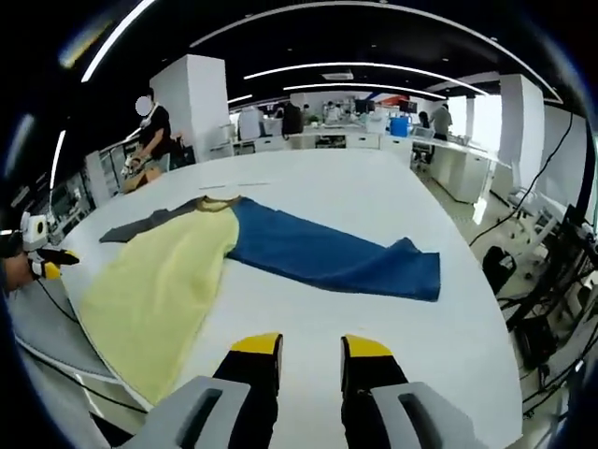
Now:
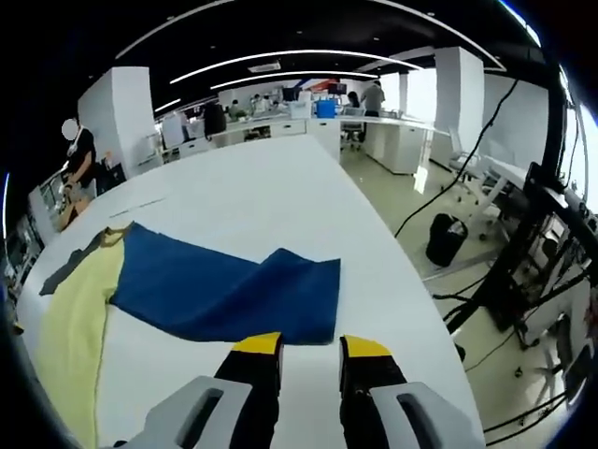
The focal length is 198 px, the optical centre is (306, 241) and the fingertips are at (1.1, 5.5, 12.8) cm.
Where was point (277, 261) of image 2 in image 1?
[401, 247]
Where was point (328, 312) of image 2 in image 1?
[431, 295]
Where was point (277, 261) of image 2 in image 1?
[401, 246]
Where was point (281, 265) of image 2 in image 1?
[403, 250]
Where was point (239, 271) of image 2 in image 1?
[368, 249]
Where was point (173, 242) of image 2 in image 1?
[294, 219]
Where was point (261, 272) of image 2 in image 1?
[388, 253]
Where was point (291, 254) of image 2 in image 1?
[410, 243]
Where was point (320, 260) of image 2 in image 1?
[424, 251]
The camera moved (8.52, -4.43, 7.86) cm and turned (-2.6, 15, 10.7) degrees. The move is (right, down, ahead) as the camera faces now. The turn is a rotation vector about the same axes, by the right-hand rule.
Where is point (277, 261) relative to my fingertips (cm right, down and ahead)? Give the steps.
In image 1: (401, 247)
Lens distortion: too large to triangulate
Depth ≈ 20.1 cm
Right of the camera = (x − centre x) × depth ÷ focal length = (277 − 306) × 20.1 ÷ 198 = -2.9 cm
Down from the camera = (y − centre y) × depth ÷ focal length = (261 − 241) × 20.1 ÷ 198 = 2.0 cm
From the fingertips = (right, down, depth) − fingertips = (-2.9, 2.0, 20.1) − (1.1, 5.5, 12.8) = (-4.0, -3.5, 7.3) cm
Between the fingers? no
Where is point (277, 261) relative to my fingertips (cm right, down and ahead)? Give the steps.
In image 1: (401, 246)
Lens distortion: too large to triangulate
Depth ≈ 20.1 cm
Right of the camera = (x − centre x) × depth ÷ focal length = (277 − 306) × 20.1 ÷ 198 = -2.9 cm
Down from the camera = (y − centre y) × depth ÷ focal length = (261 − 241) × 20.1 ÷ 198 = 2.0 cm
From the fingertips = (right, down, depth) − fingertips = (-2.9, 2.0, 20.1) − (1.1, 5.5, 12.8) = (-4.0, -3.5, 7.3) cm
Between the fingers? no
